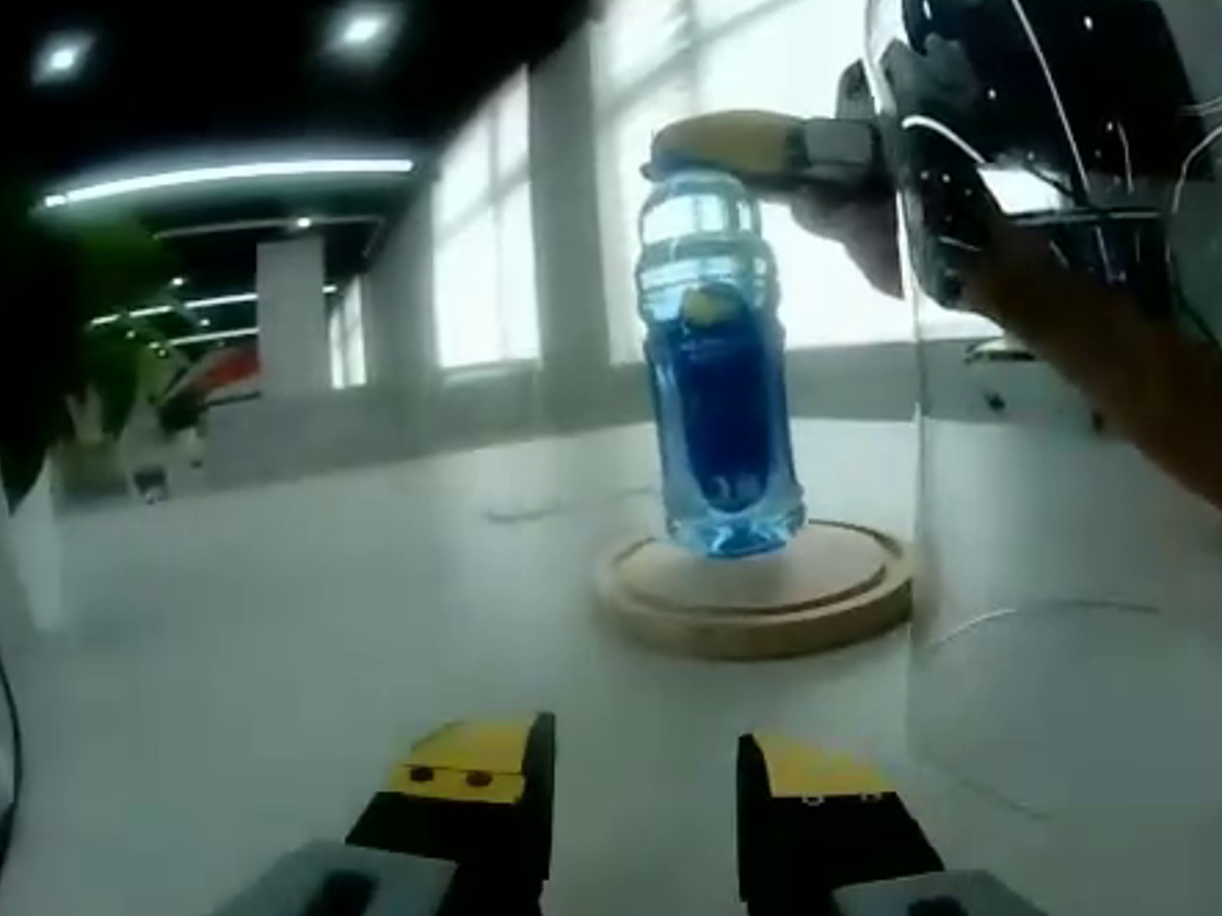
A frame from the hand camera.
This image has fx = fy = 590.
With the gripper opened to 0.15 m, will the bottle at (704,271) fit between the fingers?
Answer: Yep.
